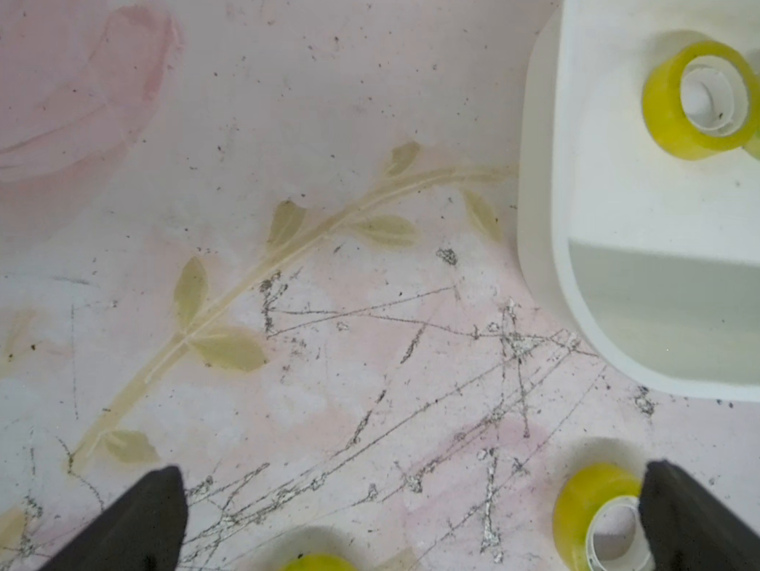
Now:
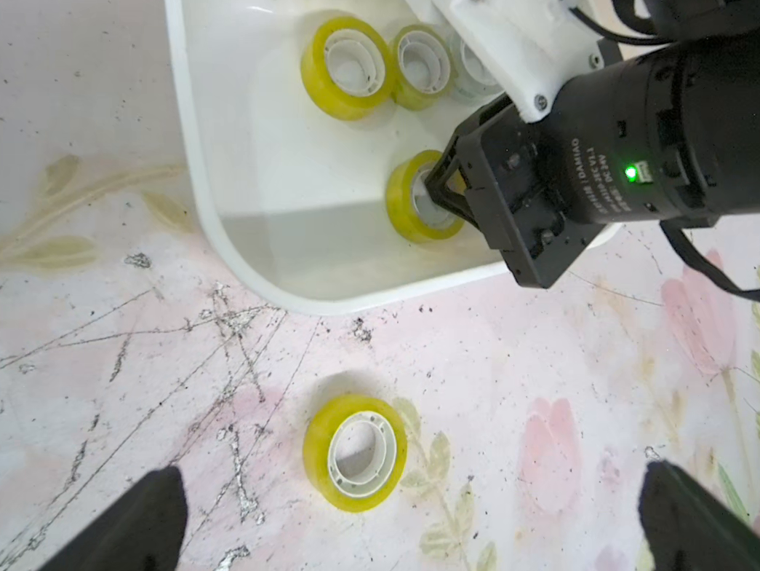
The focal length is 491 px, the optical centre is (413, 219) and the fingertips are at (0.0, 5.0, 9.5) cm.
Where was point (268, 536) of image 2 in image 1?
out of view
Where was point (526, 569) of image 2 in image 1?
out of view
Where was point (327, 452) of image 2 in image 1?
[588, 524]
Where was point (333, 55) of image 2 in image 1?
[687, 83]
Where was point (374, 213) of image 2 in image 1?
[690, 273]
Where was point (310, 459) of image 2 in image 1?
[564, 520]
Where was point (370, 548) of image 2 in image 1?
out of view
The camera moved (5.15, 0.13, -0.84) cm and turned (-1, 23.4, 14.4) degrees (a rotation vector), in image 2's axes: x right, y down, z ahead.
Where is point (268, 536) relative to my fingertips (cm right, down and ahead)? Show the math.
Match in image 1: out of view, so can't triangulate
Estimated depth ≈ 22.4 cm
Right of the camera ≈ -6.7 cm
Down from the camera ≈ 13.6 cm
Offset = (right, down, depth) - fingertips = (-6.7, 13.6, 22.4) - (0.0, 5.0, 9.5) = (-6.7, 8.6, 12.9) cm
Between the fingers? no
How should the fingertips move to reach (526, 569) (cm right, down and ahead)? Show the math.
Match in image 1: out of view, so can't triangulate
Estimated depth ≈ 29.3 cm
Right of the camera ≈ 6.7 cm
Down from the camera ≈ 19.6 cm
Offset = (right, down, depth) - fingertips = (6.7, 19.6, 29.3) - (0.0, 5.0, 9.5) = (6.7, 14.6, 19.8) cm
Between the fingers? no
